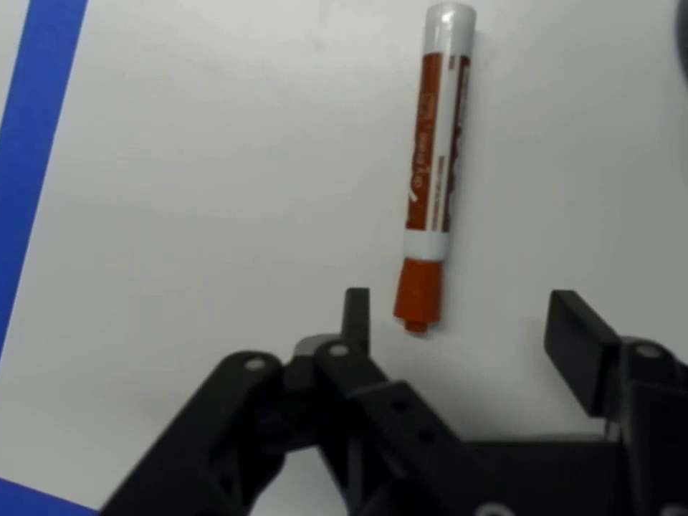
The point at (671, 84) is at a depth of 19.9 cm.
The depth of the point at (326, 110) is 21.5 cm.
The direct distance between the point at (619, 216) and the point at (334, 208) works out to 11.5 cm.
The z-distance from the camera to the point at (68, 327) is 23.7 cm.
Looking through the camera, the point at (619, 216) is about 20.7 cm away.
The camera is separated from the point at (451, 460) by 8.0 cm.
The camera depth at the point at (334, 208) is 21.9 cm.
Measured from the camera, the point at (628, 133) is 20.3 cm away.
